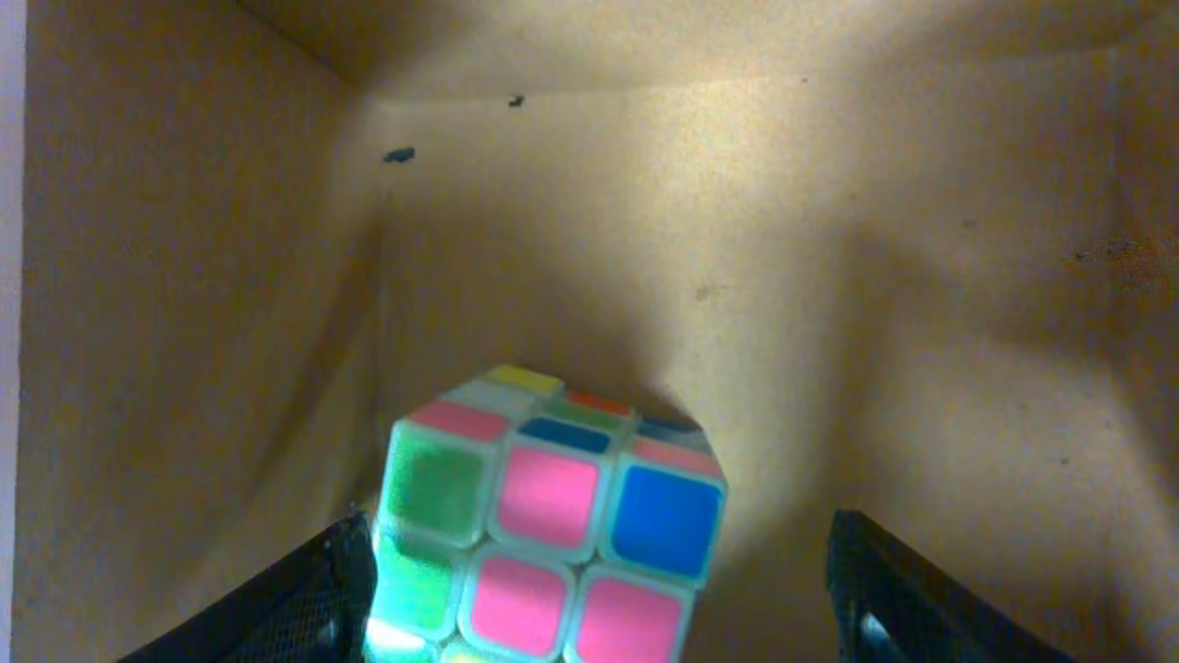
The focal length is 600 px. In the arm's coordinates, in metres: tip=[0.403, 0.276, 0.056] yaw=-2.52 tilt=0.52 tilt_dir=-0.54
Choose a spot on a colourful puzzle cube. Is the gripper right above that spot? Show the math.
Colourful puzzle cube: pixel (542, 481)
Where the gripper would land: (586, 544)
Offset right in the picture ≈ -0.007 m
Offset up in the picture ≈ 0.010 m
Picture right, in the arm's axes = (cos(yaw), sin(yaw)) = (cos(-2.52), sin(-2.52)) = (-0.813, -0.582)
Picture up, in the arm's axes = (-sin(yaw), cos(yaw)) = (0.582, -0.813)
Move = offset right × picture right + offset up × picture up = -0.007 × (-0.813, -0.582) + 0.010 × (0.582, -0.813) = (0.012, -0.004) m
New position = tip + move = (0.403, 0.276) + (0.012, -0.004) = (0.415, 0.272) m
Distance to move = √(0.012² + (-0.004)²) = 0.013 m
Lined up (within 0.02 m)? 0.013 < 0.02, so yes
